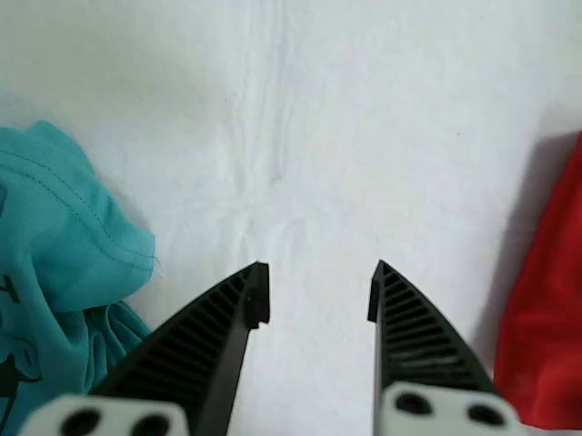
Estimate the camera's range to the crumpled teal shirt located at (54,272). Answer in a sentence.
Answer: The crumpled teal shirt located at (54,272) appears at a camera distance of 182 millimetres.
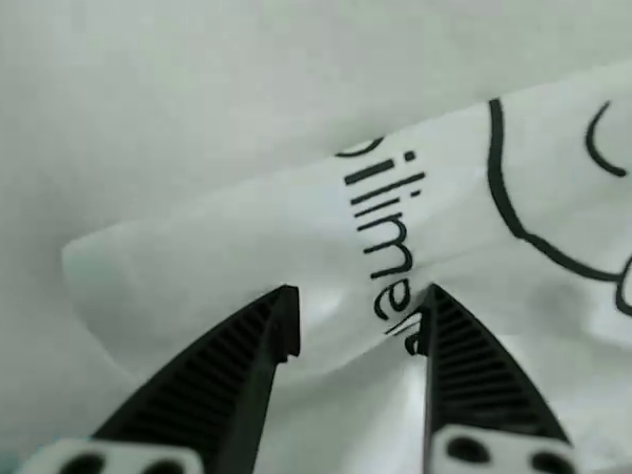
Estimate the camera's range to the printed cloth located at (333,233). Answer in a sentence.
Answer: The printed cloth located at (333,233) appears at a camera distance of 135 millimetres.
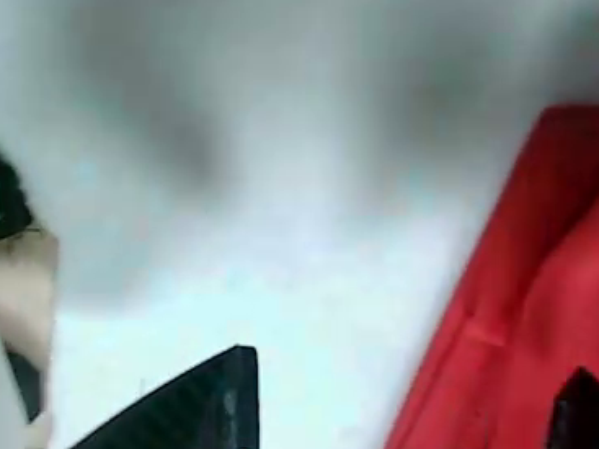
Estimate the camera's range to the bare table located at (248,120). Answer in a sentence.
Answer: The bare table located at (248,120) appears at a camera distance of 134 millimetres.
